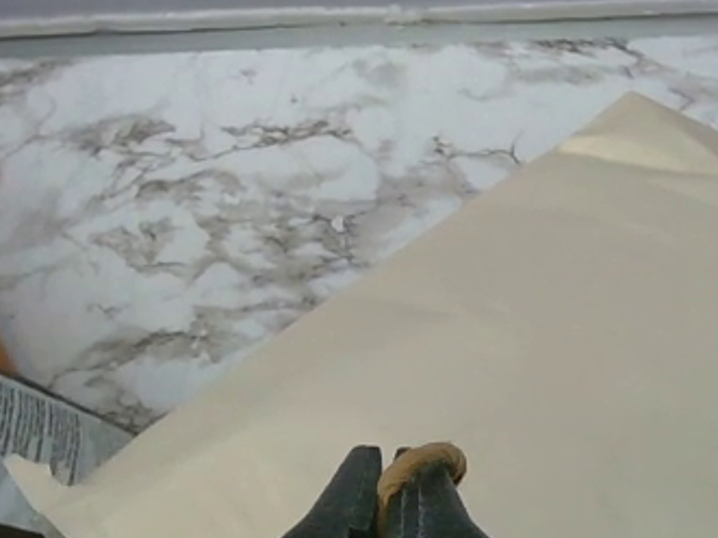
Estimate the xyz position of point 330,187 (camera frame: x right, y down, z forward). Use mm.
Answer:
(-18, -52, 572)

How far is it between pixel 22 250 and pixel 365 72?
280 millimetres

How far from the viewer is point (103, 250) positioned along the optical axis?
24.32 inches

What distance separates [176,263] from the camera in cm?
58.8

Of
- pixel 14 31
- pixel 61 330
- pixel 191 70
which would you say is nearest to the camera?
pixel 61 330

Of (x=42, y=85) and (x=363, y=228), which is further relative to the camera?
(x=42, y=85)

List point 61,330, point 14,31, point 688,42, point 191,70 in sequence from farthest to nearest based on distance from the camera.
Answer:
point 14,31 → point 191,70 → point 61,330 → point 688,42

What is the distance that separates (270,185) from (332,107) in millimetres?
71

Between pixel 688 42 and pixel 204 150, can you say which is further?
pixel 204 150

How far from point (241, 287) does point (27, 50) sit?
344mm

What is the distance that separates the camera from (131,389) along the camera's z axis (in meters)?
0.55

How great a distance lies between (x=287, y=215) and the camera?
574 mm

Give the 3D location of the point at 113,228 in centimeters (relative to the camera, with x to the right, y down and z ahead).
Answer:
(-17.2, -2.7, 62.5)

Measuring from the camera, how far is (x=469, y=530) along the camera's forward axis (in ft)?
0.32

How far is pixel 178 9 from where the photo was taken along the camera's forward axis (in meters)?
0.71

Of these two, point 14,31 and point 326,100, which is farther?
point 14,31

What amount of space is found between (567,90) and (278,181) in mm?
198

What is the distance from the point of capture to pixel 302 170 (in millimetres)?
588

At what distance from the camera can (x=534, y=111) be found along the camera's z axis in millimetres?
543

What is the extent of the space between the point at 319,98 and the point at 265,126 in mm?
43

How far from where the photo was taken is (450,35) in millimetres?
599

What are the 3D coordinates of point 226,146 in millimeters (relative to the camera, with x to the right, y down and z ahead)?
(-92, -85, 623)

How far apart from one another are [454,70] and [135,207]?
243 millimetres
